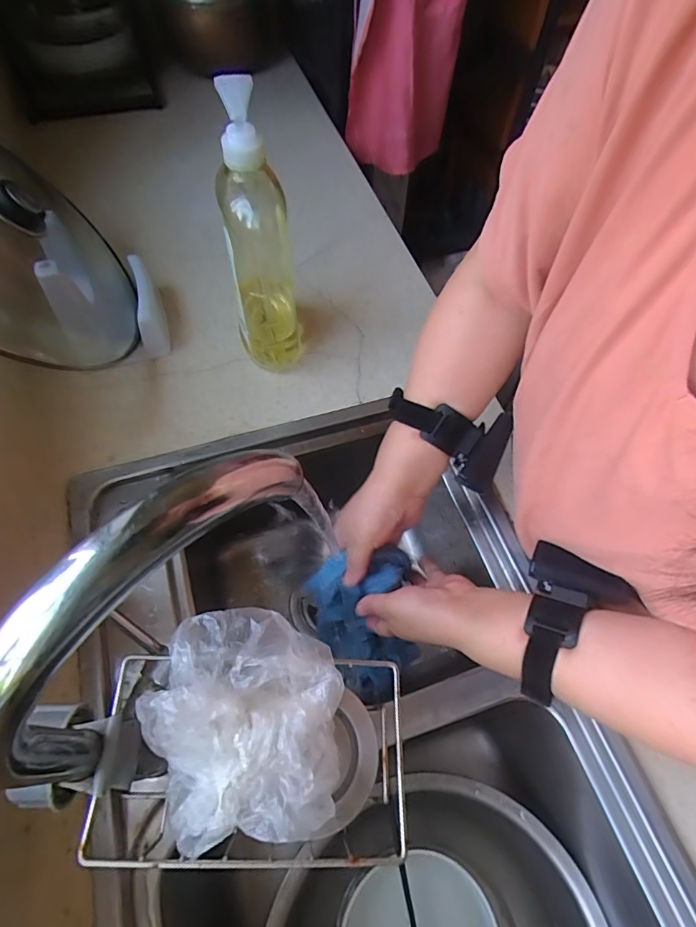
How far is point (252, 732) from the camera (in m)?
0.247
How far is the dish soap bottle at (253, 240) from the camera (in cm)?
49.2
